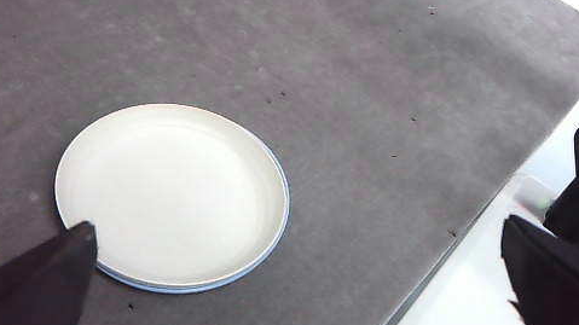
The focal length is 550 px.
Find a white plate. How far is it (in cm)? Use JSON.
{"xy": [184, 195], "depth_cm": 52.5}
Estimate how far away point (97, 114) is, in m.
0.573
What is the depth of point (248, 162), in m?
0.562
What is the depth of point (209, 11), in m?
0.742
